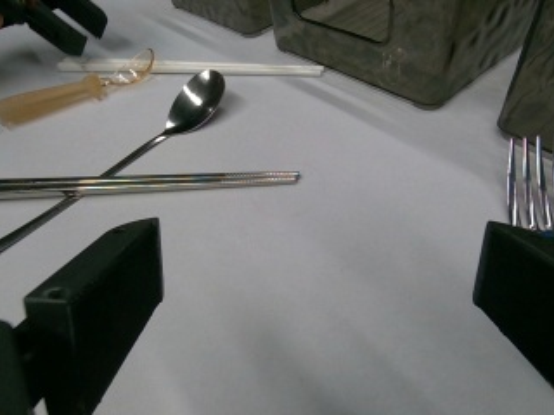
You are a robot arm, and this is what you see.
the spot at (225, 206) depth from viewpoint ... 19.7 cm.
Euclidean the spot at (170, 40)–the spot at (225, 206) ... 23.0 cm.
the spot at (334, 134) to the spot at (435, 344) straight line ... 12.8 cm.
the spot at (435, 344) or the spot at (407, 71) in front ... The spot at (435, 344).
